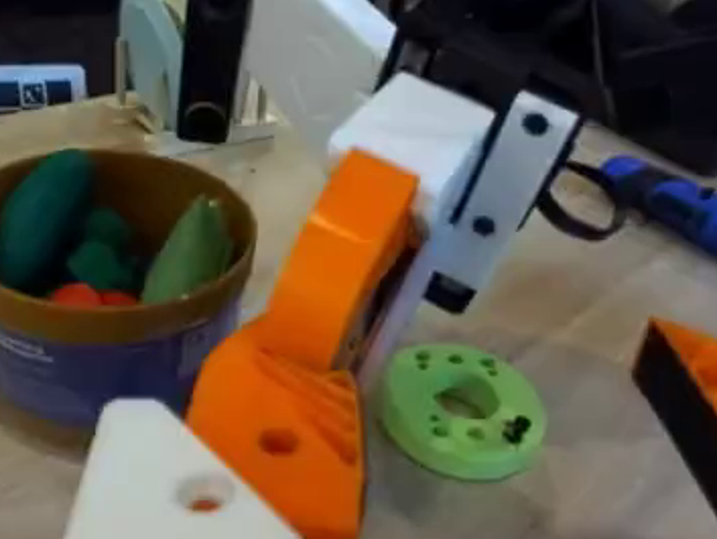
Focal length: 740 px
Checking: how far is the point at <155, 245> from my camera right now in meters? Looking through the camera, the point at <155, 245> is about 0.402 meters away.
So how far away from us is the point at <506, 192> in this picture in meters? Along the camera's viewing axis, the point at <506, 192> is 0.235 meters out.
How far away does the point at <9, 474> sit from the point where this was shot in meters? The distance from the camera to the point at <9, 474> is 0.321 meters.
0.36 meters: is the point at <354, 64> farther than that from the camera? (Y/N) N.
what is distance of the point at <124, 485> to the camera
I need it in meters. From where the picture was taken, the point at <124, 485> is about 0.100 meters away.
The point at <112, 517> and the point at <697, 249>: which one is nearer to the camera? Checking the point at <112, 517> against the point at <697, 249>, the one with less depth is the point at <112, 517>.
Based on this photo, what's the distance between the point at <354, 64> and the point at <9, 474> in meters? Taking depth into account, the point at <354, 64> and the point at <9, 474> are 0.234 meters apart.
